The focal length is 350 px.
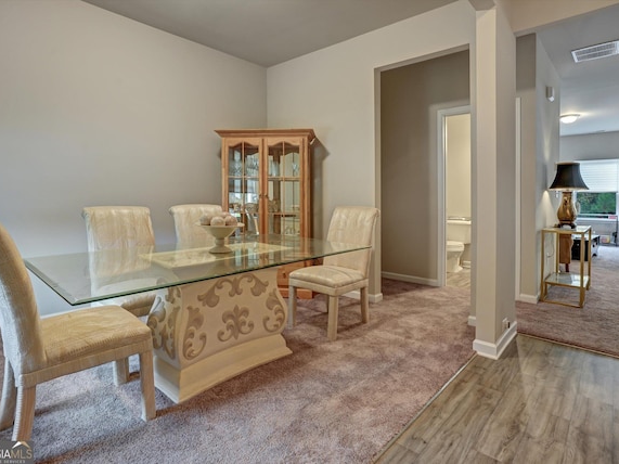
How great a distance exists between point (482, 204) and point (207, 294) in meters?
1.85

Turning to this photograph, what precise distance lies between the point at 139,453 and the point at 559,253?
479cm

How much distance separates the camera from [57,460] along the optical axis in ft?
4.61

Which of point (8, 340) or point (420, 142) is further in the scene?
point (420, 142)

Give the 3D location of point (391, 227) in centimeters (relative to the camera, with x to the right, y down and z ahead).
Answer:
(110, -6, 461)

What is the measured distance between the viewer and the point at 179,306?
1.87 m

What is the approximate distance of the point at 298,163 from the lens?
383 centimetres

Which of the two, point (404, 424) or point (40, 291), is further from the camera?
point (40, 291)

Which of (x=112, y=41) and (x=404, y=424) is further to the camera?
(x=112, y=41)

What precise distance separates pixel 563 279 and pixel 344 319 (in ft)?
8.34

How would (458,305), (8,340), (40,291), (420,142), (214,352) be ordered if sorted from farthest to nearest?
(420,142) > (458,305) > (40,291) > (214,352) > (8,340)

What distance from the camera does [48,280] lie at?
5.15ft

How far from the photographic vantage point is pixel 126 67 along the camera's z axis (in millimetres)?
3249

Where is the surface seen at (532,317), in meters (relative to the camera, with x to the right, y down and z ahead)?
(1.99, 0.76, 3.08)

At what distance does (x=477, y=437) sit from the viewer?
1.54 meters

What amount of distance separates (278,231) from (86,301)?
2.72 meters

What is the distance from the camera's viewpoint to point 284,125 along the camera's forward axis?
4341 millimetres

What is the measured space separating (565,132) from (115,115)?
9604mm

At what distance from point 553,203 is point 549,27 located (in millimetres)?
2594

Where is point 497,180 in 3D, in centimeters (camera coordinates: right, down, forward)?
(123, -34, 226)

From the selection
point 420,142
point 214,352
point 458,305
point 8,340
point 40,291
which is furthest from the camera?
point 420,142

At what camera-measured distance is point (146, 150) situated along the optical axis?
3420 mm

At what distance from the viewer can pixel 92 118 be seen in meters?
3.05
